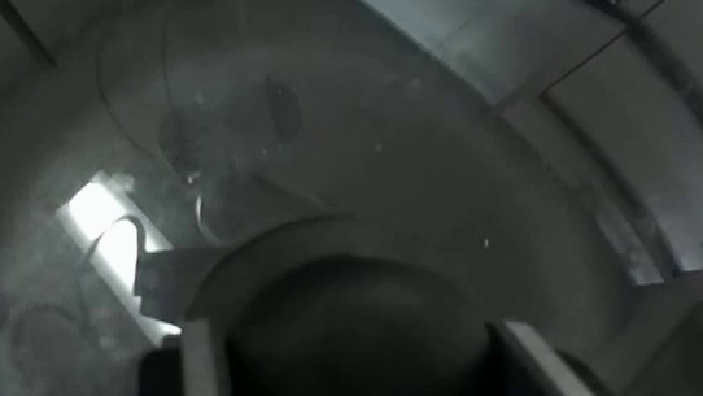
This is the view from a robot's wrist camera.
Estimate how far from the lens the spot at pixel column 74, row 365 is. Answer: 19.7cm.
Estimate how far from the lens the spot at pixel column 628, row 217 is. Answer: 22.6cm.
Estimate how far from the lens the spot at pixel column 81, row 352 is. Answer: 19.7cm.
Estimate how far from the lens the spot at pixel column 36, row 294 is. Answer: 20.0cm.
